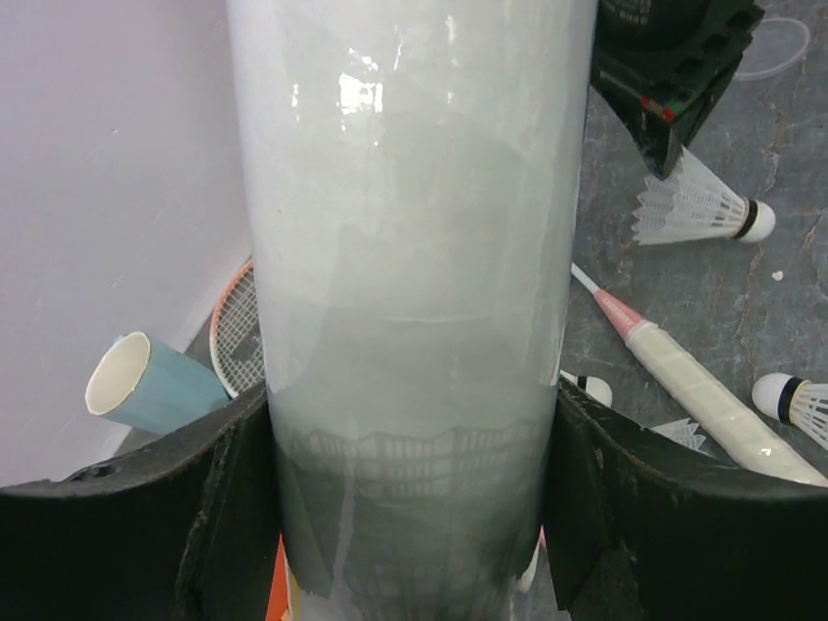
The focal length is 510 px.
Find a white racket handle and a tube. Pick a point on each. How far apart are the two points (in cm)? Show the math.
White racket handle: at (748, 440), depth: about 27.7 cm
Tube: at (412, 128), depth: about 7.5 cm
Gap in the image plane: about 20.7 cm
Depth gap = 27.7 - 7.5 = 20.2 cm
Distance = sqrt(gap in the image plane^2 + depth gap^2) = sqrt(20.7^2 + 20.2^2) = 28.9 cm
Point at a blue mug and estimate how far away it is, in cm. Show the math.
Pixel: (145, 387)
Opposite edges: (139, 427), (178, 352)
Size in the image = sqrt((178 - 139)^2 + (427 - 352)^2) = 85 px
True size: about 7.5 cm
Distance = focal length * true size / size in the image = 510 * 7.5 / 85 = 45.0 cm
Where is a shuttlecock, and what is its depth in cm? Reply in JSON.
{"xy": [691, 206], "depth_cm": 33.7}
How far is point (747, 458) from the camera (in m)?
0.275
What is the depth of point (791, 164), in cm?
36.6
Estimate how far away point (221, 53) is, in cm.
59.4
